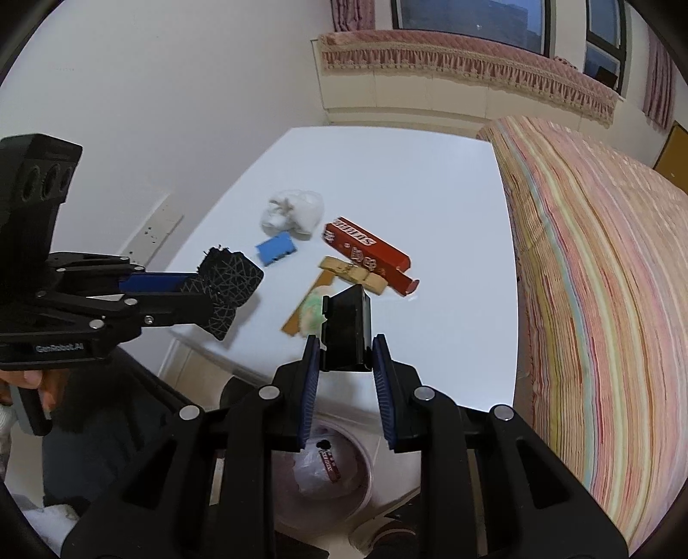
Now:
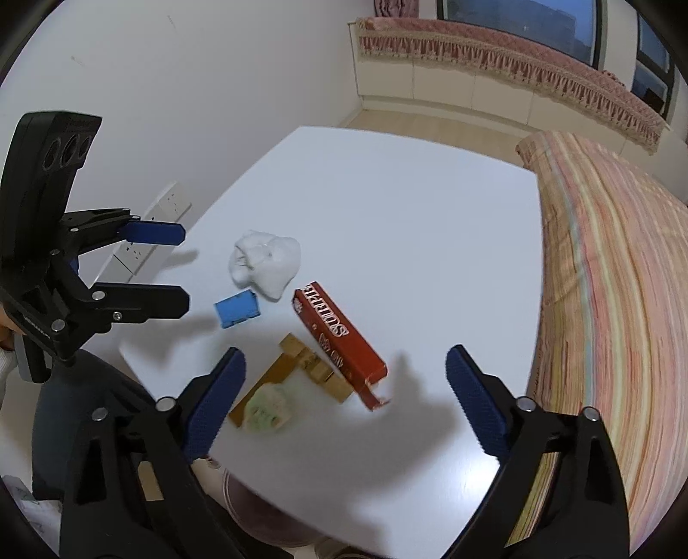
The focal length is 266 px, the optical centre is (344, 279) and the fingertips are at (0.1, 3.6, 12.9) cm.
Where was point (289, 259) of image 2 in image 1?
[318, 202]
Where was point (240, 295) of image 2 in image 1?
[278, 236]
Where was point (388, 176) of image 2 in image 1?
[375, 154]
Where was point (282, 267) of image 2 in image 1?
[314, 207]
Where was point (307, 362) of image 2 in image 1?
[346, 270]
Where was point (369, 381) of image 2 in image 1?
[399, 269]
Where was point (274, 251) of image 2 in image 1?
[306, 197]
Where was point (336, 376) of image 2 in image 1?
[371, 275]
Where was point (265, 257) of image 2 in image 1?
[301, 200]
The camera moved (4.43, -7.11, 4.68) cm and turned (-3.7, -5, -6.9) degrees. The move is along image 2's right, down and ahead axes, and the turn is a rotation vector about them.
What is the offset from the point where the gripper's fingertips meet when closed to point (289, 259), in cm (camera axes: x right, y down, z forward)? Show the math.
Same point in image 1: (318, 202)
Lens distortion: small
Without the rotation = (318, 202) rotated by (3.7, 5, 6.9) degrees = (352, 182)
Shift in y = 182 - 259 = -77 px
Pixels from centre = 182 - 279 = -97 px
Depth = (focal length * move down - pixels from centre * move ahead) / shift = (266 * (-7.11) - (-97) * 4.68) / (-77) = (-1891.26 - (-453.96)) / (-77) = -1437.3 / (-77) = 18.7 cm
Right of the camera = (x - centre x) * depth / focal length = (289 - 344) * 18.7 / 266 = -3.9 cm
Down from the camera = (y - centre y) * depth / focal length = (259 - 279) * 18.7 / 266 = -1.4 cm
Offset = (right, down, depth) - fingertips = (-3.9, -1.4, 18.7) - (0.1, 3.6, 12.9) = (-4.0, -5.0, 5.8) cm
Between the fingers? no
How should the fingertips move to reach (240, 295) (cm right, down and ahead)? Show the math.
Same point in image 1: (278, 236)
Lens distortion: small
Without the rotation = (278, 236) rotated by (3.7, 5, 6.9) degrees = (308, 213)
Shift in y = 213 - 295 = -82 px
Pixels from centre = 213 - 279 = -66 px
Depth = (focal length * move down - pixels from centre * move ahead) / shift = (266 * (-7.11) - (-66) * 4.68) / (-82) = (-1891.26 - (-308.88)) / (-82) = -1582.38 / (-82) = 19.3 cm
Right of the camera ≈ -8.0 cm
Down from the camera ≈ 1.2 cm
Offset = (right, down, depth) - fingertips = (-8.0, 1.2, 19.3) - (0.1, 3.6, 12.9) = (-8.1, -2.4, 6.4) cm
Between the fingers? no
